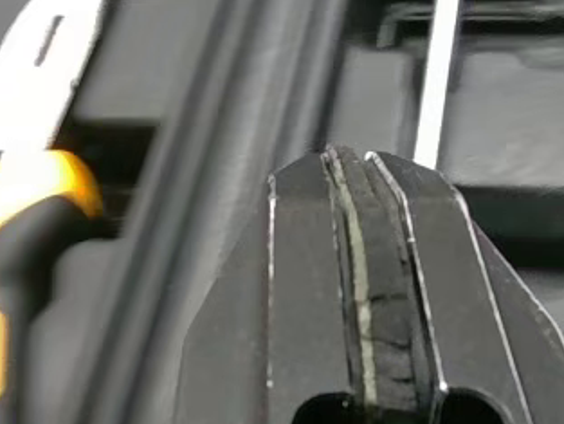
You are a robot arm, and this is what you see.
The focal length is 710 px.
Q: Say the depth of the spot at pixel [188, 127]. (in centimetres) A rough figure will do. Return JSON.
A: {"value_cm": 12}
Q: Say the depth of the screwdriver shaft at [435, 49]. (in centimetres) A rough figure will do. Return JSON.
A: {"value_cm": 12}
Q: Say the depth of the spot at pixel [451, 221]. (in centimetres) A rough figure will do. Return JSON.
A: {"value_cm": 7}
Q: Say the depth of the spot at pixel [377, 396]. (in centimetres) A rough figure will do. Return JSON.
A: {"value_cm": 6}
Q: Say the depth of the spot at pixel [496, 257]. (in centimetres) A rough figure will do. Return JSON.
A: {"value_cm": 7}
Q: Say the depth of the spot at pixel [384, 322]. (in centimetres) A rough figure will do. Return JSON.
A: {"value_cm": 6}
